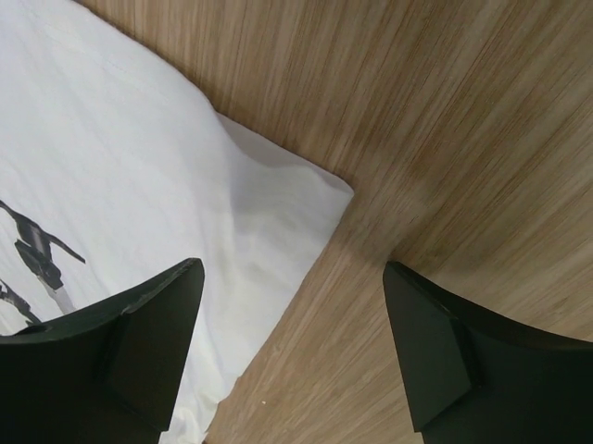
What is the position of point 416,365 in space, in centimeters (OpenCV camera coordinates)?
(3.5, 4.2, 10.6)

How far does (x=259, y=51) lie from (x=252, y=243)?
90 mm

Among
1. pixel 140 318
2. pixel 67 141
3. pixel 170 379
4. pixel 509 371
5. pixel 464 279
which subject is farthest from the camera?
pixel 67 141

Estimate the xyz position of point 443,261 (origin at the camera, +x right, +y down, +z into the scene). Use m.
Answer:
(0.055, 0.015, 0.136)

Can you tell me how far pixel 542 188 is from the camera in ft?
0.354

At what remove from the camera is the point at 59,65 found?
6.77 inches

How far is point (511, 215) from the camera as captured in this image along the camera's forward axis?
0.116 m

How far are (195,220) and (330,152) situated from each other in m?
0.091

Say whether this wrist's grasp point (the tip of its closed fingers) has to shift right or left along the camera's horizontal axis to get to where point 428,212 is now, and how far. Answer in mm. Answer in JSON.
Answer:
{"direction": "right", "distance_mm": 49}

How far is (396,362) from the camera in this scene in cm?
18.2

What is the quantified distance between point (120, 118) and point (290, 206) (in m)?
0.094

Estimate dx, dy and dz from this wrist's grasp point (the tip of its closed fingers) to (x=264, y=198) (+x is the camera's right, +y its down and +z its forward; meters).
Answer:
(-0.012, -0.028, 0.010)

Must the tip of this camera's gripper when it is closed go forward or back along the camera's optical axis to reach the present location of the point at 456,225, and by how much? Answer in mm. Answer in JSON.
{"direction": "back", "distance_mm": 24}

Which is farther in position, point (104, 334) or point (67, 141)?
point (67, 141)

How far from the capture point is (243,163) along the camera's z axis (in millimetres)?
153

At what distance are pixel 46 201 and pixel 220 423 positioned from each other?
0.259m

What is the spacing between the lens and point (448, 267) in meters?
0.137

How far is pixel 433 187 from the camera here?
12.2 cm

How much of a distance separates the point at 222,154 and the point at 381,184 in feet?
0.226

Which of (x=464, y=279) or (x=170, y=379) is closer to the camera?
(x=170, y=379)

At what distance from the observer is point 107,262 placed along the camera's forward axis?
26.7 cm

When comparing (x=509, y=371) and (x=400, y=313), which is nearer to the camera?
(x=509, y=371)

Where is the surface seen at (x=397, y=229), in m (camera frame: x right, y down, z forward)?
(0.038, 0.003, 0.137)

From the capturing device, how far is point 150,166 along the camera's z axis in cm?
18.2

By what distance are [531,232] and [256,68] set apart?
0.107 m

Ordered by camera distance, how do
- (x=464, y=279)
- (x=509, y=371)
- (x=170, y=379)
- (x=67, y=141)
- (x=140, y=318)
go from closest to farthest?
(x=509, y=371), (x=140, y=318), (x=170, y=379), (x=464, y=279), (x=67, y=141)

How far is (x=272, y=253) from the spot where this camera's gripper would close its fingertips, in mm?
30
